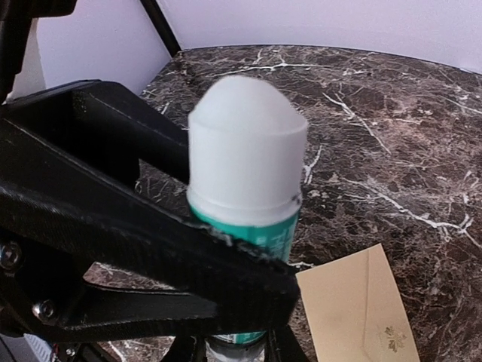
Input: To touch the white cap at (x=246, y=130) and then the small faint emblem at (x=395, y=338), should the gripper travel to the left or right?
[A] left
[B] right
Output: B
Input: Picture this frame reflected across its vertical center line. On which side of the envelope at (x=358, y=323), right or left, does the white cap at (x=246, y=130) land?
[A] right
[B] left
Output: A
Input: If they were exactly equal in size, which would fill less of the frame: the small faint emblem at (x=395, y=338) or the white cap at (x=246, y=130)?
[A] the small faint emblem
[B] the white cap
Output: A
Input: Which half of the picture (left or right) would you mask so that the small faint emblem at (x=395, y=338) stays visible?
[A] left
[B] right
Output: A
